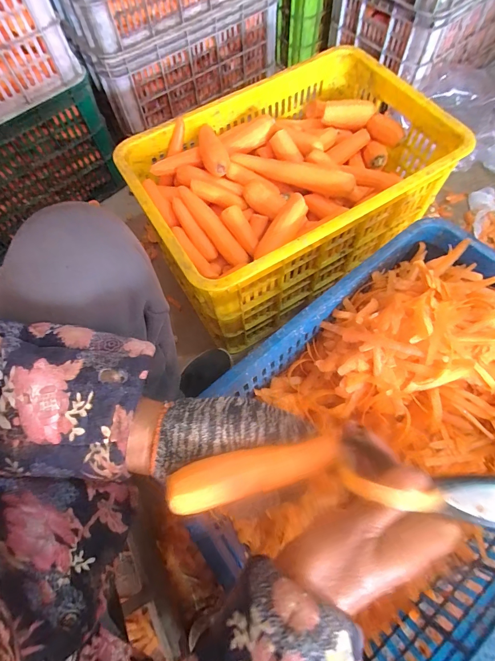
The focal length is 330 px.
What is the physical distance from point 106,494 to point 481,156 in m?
1.024

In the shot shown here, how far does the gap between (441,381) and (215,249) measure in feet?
1.259

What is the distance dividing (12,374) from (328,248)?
46.1cm

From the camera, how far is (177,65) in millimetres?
801

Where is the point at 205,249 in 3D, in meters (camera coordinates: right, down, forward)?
(-0.073, -0.138, 0.561)

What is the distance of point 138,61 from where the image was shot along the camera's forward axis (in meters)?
0.734

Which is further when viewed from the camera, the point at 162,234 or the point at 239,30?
the point at 239,30

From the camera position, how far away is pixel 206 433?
23.2 centimetres

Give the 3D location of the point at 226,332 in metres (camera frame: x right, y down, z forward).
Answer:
(-0.040, 0.004, 0.628)

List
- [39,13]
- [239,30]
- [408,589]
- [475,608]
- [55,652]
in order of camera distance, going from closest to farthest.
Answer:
1. [55,652]
2. [475,608]
3. [408,589]
4. [39,13]
5. [239,30]

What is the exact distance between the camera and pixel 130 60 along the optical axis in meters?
0.724

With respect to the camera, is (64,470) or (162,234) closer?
(64,470)

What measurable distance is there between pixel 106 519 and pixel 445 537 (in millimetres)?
285

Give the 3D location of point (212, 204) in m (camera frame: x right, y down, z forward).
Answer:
(-0.060, -0.221, 0.574)

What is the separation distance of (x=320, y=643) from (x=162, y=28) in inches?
40.58

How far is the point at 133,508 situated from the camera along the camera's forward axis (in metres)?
0.336

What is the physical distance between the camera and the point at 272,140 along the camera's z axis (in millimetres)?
581

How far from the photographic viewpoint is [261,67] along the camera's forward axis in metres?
0.916

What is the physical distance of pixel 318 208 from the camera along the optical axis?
1.873 feet

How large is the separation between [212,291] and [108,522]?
0.296m

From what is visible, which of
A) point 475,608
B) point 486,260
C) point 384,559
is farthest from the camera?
point 486,260

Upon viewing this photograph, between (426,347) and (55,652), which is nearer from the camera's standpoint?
(55,652)

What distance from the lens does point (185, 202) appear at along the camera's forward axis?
22.10 inches
